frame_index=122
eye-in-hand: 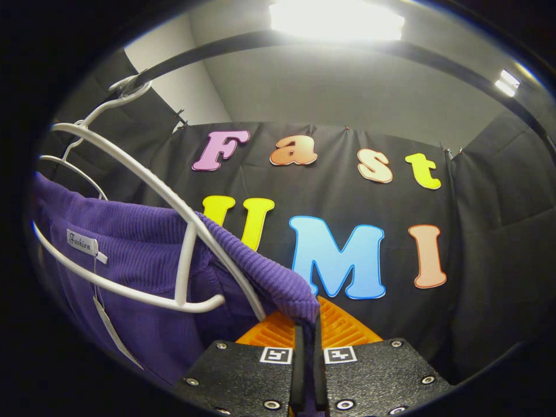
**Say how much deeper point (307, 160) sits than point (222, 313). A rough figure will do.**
Roughly 664 mm

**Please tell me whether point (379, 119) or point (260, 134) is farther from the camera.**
Point (379, 119)

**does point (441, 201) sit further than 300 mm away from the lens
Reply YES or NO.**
YES

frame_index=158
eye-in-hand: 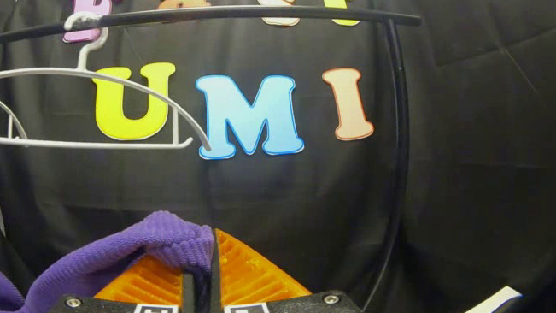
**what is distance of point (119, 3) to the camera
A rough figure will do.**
Roughly 797 mm

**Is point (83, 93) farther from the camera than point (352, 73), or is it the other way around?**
Point (352, 73)

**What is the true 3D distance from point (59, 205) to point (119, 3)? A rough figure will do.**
Roughly 918 mm

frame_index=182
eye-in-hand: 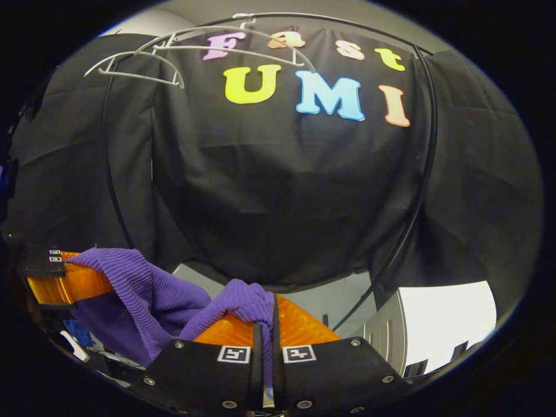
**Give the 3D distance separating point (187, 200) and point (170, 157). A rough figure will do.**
Roughly 269 mm

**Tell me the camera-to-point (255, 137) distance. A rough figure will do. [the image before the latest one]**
Roughly 851 mm

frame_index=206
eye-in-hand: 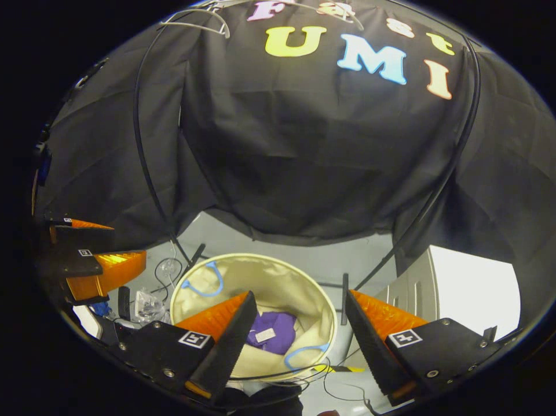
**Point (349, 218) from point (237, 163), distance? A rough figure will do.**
Roughly 678 mm

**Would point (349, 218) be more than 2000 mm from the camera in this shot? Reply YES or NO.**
NO

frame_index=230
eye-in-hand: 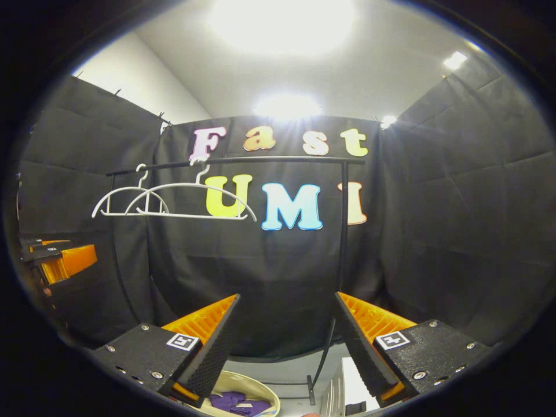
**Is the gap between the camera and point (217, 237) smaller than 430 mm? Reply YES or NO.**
NO

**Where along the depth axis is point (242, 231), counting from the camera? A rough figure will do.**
Roughly 968 mm

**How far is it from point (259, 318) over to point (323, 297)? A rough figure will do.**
Roughly 383 mm

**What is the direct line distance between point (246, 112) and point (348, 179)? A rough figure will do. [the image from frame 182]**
Roughly 569 mm

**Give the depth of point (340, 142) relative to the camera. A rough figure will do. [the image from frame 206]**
Roughly 706 mm

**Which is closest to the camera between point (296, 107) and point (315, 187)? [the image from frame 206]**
Point (296, 107)

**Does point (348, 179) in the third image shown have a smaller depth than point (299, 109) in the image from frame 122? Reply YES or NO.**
YES

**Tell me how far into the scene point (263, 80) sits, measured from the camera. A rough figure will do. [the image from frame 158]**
Roughly 885 mm

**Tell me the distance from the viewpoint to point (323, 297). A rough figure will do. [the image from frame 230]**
Roughly 911 mm

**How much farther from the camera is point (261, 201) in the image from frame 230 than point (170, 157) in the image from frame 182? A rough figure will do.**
277 mm

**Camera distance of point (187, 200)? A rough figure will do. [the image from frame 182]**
Roughly 834 mm

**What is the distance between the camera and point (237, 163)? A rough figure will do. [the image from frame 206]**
Roughly 844 mm

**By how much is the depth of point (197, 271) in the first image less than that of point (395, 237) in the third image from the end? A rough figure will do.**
814 mm

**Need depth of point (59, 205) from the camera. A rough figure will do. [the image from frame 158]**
Roughly 648 mm

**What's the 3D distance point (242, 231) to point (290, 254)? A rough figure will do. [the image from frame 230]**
Roughly 281 mm

